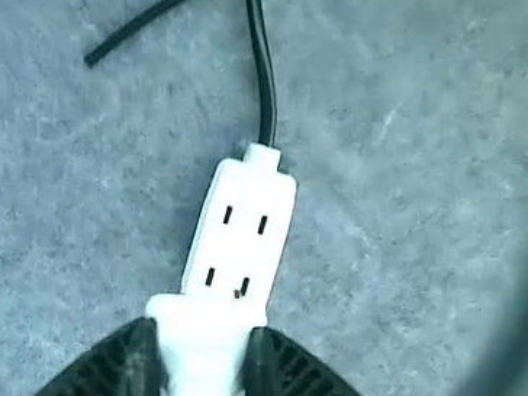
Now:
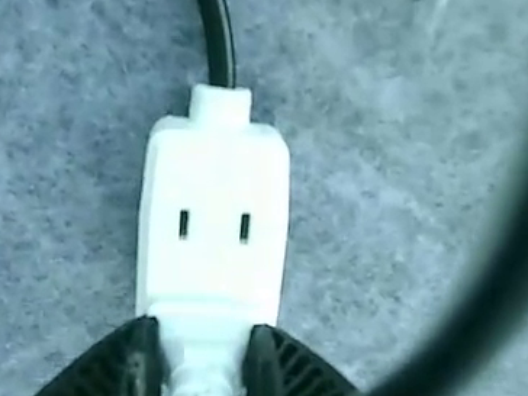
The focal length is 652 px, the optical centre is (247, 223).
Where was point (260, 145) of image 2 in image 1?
[281, 181]
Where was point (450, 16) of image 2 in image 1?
[392, 129]
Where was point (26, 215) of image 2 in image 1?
[126, 214]
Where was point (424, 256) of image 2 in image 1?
[368, 269]
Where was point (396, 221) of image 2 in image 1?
[353, 245]
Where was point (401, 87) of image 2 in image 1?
[363, 166]
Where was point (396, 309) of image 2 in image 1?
[349, 302]
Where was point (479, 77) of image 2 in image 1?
[406, 165]
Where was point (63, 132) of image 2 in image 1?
[159, 167]
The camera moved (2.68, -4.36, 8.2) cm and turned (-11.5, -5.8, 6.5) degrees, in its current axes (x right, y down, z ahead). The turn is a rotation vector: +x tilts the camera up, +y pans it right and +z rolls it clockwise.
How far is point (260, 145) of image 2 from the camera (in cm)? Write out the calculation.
Same point in image 1: (281, 181)
Lens distortion: small
Corrected for the turn = (281, 181) rotated by (11.5, 5.8, -6.5) degrees = (337, 37)
Parallax in y = 37 - 145 = -108 px
Pixels from centre = 37 - 223 = -186 px
Depth = (focal length * move down - pixels from centre * move ahead) / parallax = (652 * (-4.36) - (-186) * 8.2) / (-108) = (-2842.72 - (-1525.2)) / (-108) = -1317.52 / (-108) = 12.2 cm
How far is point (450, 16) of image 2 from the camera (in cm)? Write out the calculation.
Same point in image 1: (392, 129)
Lens distortion: small
Corrected for the turn = (392, 129) rotated by (11.5, 5.8, -6.5) degrees = (453, -37)
Parallax in y = -37 - 16 = -53 px
Pixels from centre = -37 - 223 = -260 px
Depth = (focal length * move down - pixels from centre * move ahead) / parallax = (652 * (-4.36) - (-260) * 8.2) / (-53) = (-2842.72 - (-2132)) / (-53) = -710.72 / (-53) = 13.4 cm
